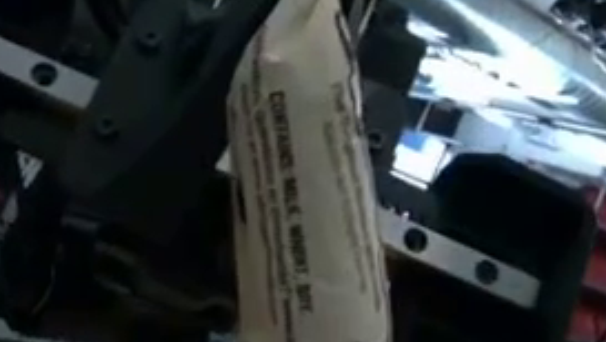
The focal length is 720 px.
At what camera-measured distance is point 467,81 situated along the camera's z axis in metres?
5.837

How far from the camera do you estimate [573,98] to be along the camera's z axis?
578.7cm

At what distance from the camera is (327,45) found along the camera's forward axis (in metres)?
0.126

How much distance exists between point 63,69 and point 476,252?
115mm

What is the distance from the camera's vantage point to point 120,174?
0.157 m

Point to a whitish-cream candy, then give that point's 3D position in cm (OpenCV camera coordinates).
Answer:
[307,185], at (0.0, 0.3, 12.2)

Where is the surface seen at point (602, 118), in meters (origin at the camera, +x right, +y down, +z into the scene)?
(2.139, -0.355, 5.805)

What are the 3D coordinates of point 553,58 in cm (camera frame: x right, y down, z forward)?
(176.5, -78.5, 573.9)

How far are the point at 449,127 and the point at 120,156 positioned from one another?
5.829 m

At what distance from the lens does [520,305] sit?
0.194m

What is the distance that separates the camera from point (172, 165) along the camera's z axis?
0.522 feet

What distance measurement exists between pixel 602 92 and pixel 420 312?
5955mm

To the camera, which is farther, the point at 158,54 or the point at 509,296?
the point at 509,296

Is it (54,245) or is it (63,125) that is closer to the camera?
(63,125)

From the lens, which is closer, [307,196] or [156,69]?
[307,196]

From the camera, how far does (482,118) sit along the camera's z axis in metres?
5.861

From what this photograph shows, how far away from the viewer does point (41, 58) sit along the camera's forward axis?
0.589ft

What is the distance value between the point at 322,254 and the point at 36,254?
20.0 cm
